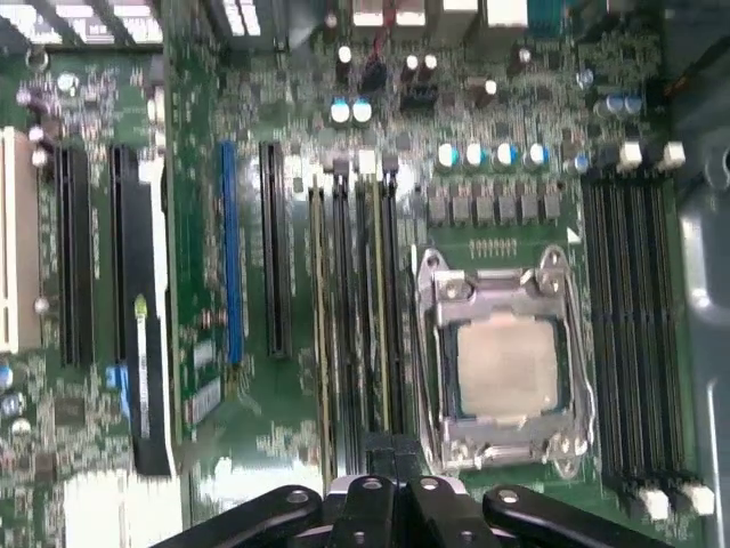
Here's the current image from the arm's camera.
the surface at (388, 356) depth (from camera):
7.6 inches
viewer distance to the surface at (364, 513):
4.0 inches
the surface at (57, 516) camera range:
7.1 inches
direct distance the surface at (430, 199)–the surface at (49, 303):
6.3 inches
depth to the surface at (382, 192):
7.6 inches
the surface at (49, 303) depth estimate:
6.9 inches
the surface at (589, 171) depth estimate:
7.8 inches
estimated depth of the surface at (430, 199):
7.7 inches
